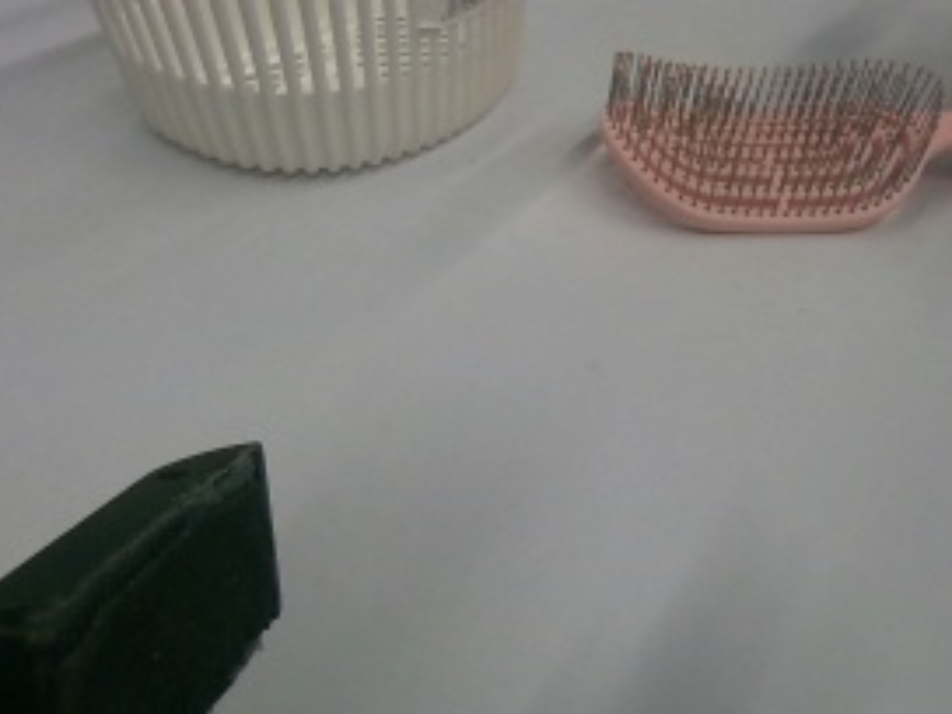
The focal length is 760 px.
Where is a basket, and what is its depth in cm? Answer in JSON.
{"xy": [292, 85], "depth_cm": 22.7}
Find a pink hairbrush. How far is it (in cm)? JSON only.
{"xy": [761, 148], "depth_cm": 27.7}
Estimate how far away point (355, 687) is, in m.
0.155
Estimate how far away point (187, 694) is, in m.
0.071
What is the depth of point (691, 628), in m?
0.170
